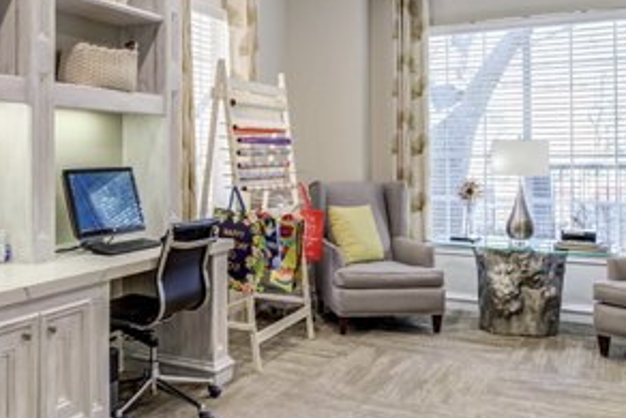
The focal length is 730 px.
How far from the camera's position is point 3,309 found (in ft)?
8.24

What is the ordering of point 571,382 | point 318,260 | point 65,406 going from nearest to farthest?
point 65,406, point 571,382, point 318,260

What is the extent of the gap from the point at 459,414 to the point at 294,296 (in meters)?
1.71

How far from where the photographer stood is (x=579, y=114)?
600 centimetres

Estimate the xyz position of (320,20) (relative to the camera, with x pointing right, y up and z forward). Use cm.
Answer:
(6, 163, 634)

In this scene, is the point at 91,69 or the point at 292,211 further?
the point at 292,211

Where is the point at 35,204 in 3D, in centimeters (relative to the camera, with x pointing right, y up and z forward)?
(-120, 1, 305)

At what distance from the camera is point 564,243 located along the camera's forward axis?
5.64 meters

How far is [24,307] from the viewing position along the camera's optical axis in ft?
8.58

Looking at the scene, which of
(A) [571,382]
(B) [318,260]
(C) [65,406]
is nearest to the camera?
(C) [65,406]

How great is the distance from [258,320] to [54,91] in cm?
285

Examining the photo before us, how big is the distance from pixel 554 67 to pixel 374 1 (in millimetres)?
1523

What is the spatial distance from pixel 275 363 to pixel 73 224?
1.72m

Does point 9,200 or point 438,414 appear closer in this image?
point 9,200

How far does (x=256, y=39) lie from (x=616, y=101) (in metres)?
2.72

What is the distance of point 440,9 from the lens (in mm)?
6293

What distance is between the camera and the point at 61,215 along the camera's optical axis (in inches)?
143

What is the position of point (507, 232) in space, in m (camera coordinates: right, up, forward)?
(1.40, -0.16, 5.79)

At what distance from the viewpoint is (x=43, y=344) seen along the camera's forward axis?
107 inches

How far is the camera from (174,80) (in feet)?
13.2

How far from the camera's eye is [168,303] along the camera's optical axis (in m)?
3.35

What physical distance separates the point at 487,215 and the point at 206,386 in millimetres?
3148
